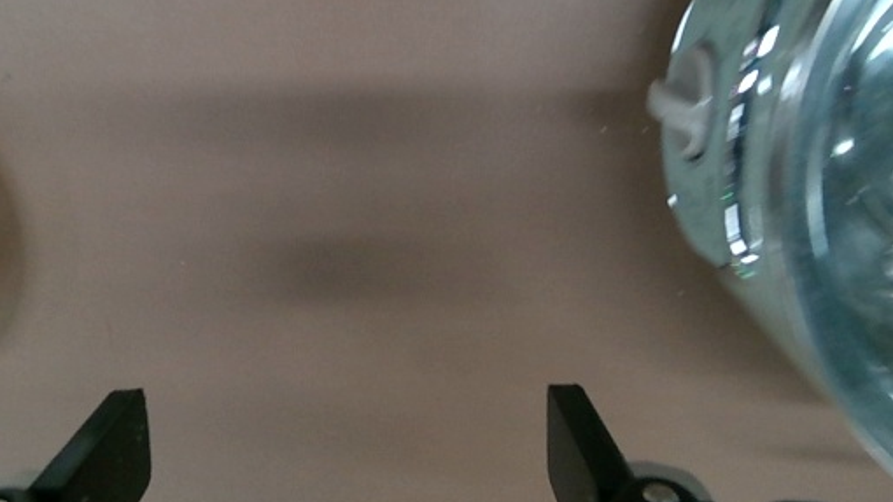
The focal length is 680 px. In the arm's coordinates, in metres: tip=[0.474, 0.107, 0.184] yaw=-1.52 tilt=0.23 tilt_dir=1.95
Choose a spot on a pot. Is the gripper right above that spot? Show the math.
Pot: at (844, 186)
Spot straight below the gripper: (447, 200)
Offset right in the picture ~ 0.126 m
Offset up in the picture ~ 0.045 m
Picture right, in the arm's axes = (cos(yaw), sin(yaw)) = (cos(-1.52), sin(-1.52)) = (0.051, -0.999)
Picture up, in the arm's axes = (-sin(yaw), cos(yaw)) = (0.999, 0.051)
Move = offset right * picture right + offset up * picture up = 0.126 * (0.051, -0.999) + 0.045 * (0.999, 0.051) = (0.051, -0.124) m
New position = tip + move = (0.474, 0.107) + (0.051, -0.124) = (0.525, -0.017) m
Length of the move = sqrt(0.051**2 + (-0.124)**2) = 0.134 m
Lined up (within 0.02 m)? 0.134 >= 0.02, so no
